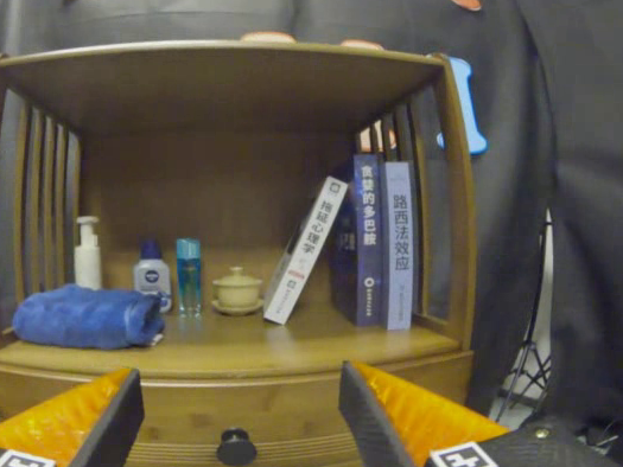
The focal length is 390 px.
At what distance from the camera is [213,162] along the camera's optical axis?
0.69 meters

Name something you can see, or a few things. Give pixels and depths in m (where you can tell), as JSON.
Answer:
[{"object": "drawer", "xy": [234, 427], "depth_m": 0.337}, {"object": "white pump bottle", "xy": [87, 253], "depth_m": 0.536}, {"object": "folded blue towel", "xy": [88, 317], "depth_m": 0.373}, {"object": "slim clear blue bottle", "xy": [188, 275]}, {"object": "wooden cabinet", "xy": [234, 302], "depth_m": 0.598}, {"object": "white book", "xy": [305, 251], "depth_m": 0.558}]

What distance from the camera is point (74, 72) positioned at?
36.1cm

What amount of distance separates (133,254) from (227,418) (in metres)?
0.43

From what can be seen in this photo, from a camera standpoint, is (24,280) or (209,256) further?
(209,256)

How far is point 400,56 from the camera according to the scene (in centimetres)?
42.0

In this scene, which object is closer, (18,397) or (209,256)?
(18,397)

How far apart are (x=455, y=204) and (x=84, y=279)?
1.793ft

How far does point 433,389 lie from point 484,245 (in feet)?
2.02

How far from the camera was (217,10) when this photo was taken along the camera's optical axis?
0.71 metres

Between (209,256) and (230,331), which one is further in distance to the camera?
(209,256)

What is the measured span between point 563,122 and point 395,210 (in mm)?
918

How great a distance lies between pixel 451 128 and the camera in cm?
43.5

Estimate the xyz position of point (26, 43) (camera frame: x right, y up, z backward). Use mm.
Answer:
(-631, 511, -607)

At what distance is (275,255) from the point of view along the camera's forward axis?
72.2cm

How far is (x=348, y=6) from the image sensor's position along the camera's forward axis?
2.642 ft

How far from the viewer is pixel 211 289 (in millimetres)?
685

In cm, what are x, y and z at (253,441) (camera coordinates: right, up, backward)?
(-4.9, -24.5, -34.1)
